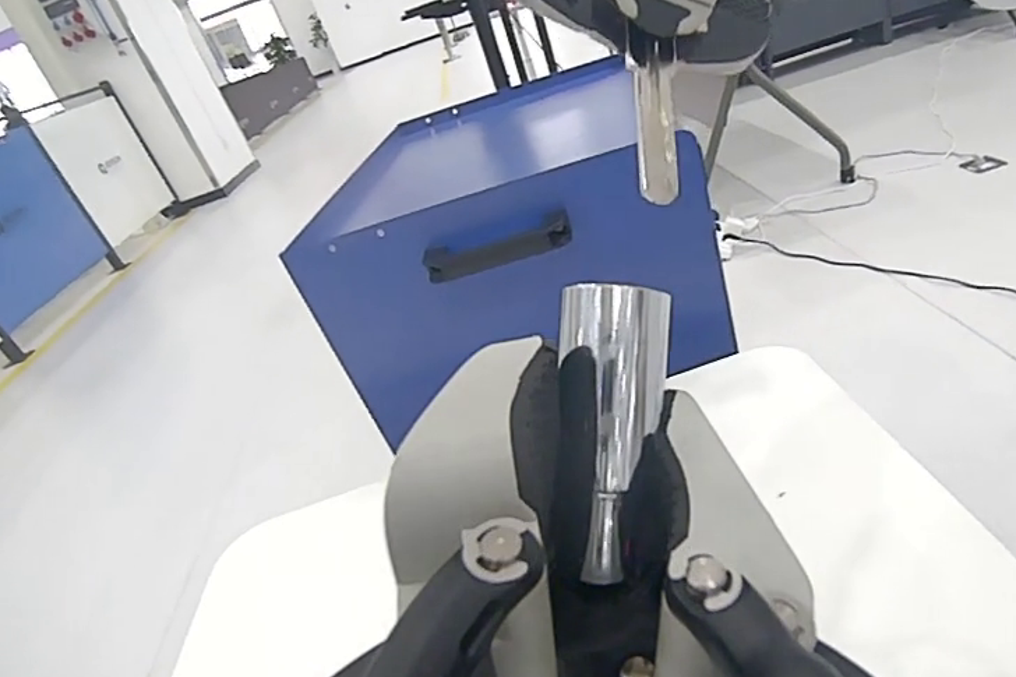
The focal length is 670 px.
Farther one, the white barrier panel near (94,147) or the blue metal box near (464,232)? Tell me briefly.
The white barrier panel.

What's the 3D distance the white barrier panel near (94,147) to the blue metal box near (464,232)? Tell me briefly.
Just about 5843 mm.

